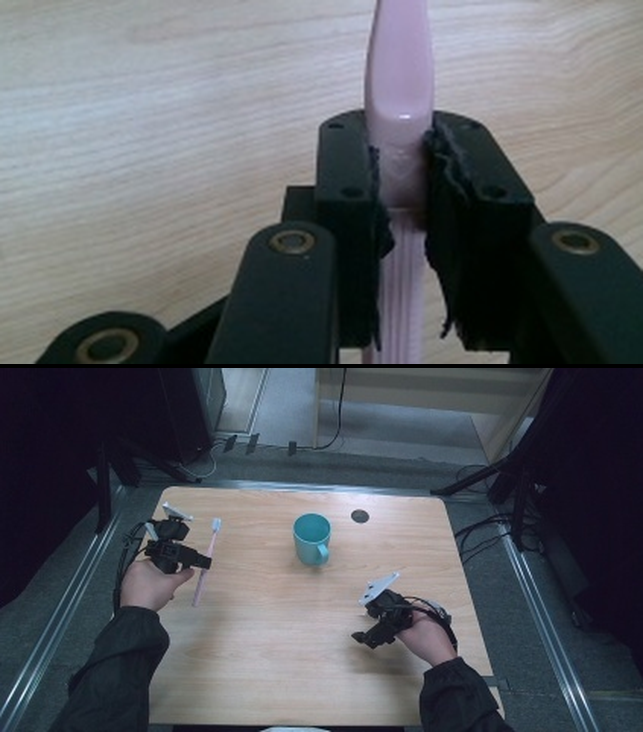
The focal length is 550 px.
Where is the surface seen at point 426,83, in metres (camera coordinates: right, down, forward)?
(0.020, -0.019, 0.101)

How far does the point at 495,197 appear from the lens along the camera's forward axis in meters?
0.08

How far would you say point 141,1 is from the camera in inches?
7.42

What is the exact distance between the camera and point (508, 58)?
0.709 ft

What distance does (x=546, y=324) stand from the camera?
0.07 meters

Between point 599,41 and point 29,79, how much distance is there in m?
0.22

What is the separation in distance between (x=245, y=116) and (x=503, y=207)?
131 mm

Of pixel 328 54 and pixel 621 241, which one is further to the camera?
pixel 621 241

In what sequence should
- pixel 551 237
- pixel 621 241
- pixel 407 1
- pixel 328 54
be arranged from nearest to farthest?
pixel 551 237 < pixel 407 1 < pixel 328 54 < pixel 621 241

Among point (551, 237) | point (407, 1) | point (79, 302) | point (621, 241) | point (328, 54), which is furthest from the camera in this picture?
point (621, 241)

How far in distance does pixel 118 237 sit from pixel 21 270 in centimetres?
3.0

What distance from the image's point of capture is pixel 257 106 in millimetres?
195

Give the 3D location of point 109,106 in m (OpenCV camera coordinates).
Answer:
(-0.071, -0.025, 0.184)

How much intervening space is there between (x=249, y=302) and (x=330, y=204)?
0.069 ft

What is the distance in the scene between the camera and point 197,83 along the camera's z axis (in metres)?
0.19

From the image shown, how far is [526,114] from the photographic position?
0.710ft

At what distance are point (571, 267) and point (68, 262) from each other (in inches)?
6.25

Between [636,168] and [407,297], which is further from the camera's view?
[636,168]

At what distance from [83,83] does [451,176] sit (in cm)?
14.2

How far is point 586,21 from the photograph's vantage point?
0.739 feet

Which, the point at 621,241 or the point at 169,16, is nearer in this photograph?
the point at 169,16

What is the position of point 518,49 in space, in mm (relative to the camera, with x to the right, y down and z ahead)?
(81, -55, 217)

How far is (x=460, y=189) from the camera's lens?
0.273 feet
